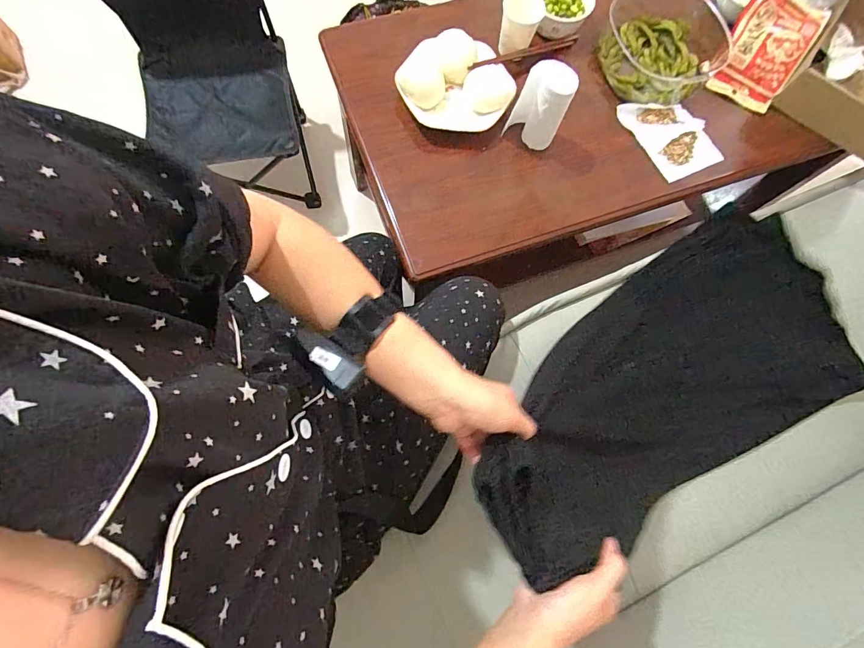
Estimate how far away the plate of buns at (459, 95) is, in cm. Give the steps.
Edges: (421, 42), (487, 130)
Physical size ≈ 19.3 cm
Size in the image = √((487 − 421)² + (130 − 42)²) = 110 px
Focal length ≈ 420 px
Depth = focal length × physical size / size in the image = 420 × 19.3 / 110 = 73.7 cm
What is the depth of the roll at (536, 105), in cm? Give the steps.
Edges: (565, 63), (525, 146)
Physical size ≈ 15.1 cm
Size in the image = √((565 − 525)² + (146 − 63)²) = 92 px
Depth = focal length × physical size / size in the image = 420 × 15.1 / 92 = 68.9 cm
